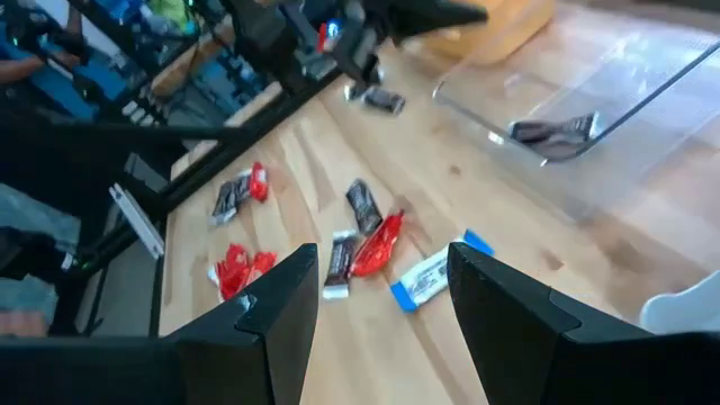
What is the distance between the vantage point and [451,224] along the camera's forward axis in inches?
14.17

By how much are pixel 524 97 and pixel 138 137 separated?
1.982ft

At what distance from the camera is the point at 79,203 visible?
2.893 metres

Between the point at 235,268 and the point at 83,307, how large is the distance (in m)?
2.651

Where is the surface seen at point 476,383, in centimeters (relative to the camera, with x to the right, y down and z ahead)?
(8.6, 13.4, 26.7)

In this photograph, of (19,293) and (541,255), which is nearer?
(541,255)

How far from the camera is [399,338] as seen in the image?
0.319 meters

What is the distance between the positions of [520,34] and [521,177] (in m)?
0.205

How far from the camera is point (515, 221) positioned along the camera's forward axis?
327 millimetres

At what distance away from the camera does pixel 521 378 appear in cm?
7.0

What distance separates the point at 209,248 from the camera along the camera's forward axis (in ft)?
1.847

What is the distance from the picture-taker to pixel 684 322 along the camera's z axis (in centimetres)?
17.8

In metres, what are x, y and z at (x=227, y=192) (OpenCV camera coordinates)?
(-0.220, -0.014, 0.611)

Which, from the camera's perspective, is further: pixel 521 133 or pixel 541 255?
pixel 521 133

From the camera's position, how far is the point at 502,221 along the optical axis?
0.333 meters

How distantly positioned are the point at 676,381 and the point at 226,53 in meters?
1.864

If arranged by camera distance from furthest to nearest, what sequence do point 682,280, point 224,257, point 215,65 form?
1. point 215,65
2. point 224,257
3. point 682,280
